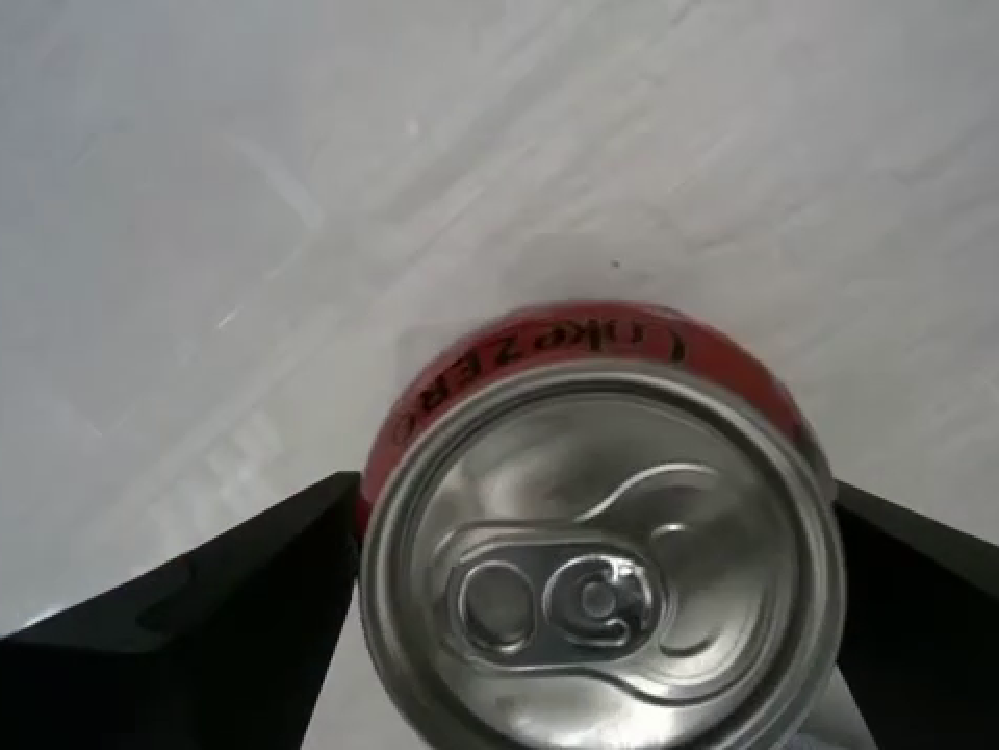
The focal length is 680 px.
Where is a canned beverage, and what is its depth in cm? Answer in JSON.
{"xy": [606, 563], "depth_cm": 7.8}
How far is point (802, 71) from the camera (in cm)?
18.0
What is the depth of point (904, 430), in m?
0.193
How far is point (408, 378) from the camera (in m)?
0.199
